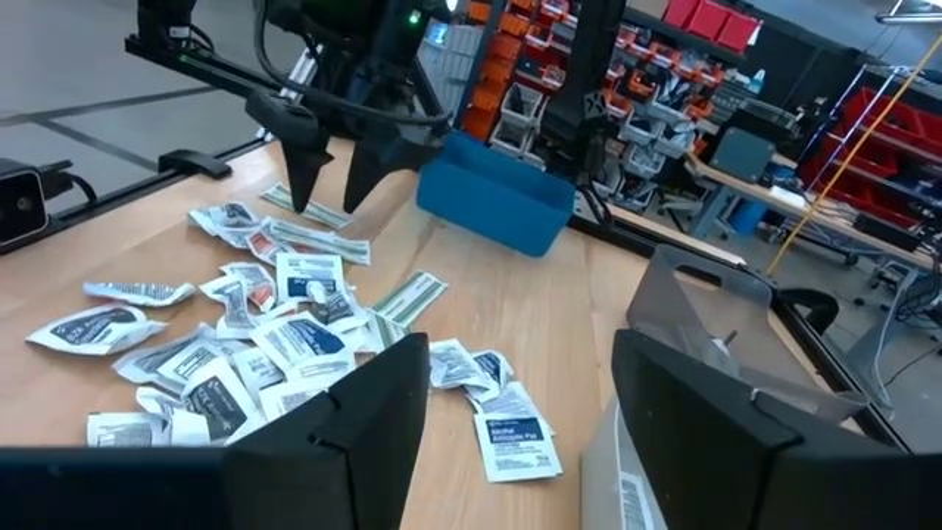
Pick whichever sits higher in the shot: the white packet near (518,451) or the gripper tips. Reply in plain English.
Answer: In the shot, the gripper tips appear higher than the white packet near (518,451).
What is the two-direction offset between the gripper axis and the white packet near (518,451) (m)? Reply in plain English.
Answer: In the end effector's frame, pointing the fingers straight at the white packet near (518,451) calls for a shift of 0.018 meters right and 0.168 meters down.
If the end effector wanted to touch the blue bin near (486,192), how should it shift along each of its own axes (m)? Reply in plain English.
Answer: The TCP reaches the blue bin near (486,192) after a tool-frame translation of 0.002 meters right, 0.057 meters down and 0.442 meters forward.
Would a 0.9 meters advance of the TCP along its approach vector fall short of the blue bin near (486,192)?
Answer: No
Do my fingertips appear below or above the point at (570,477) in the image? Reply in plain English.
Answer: In the image, the fingertips are above the point at (570,477).
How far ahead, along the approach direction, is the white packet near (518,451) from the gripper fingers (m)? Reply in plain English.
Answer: The remaining forward travel before the fingers are even with the white packet near (518,451) is 0.153 meters.
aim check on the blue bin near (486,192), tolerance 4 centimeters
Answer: No
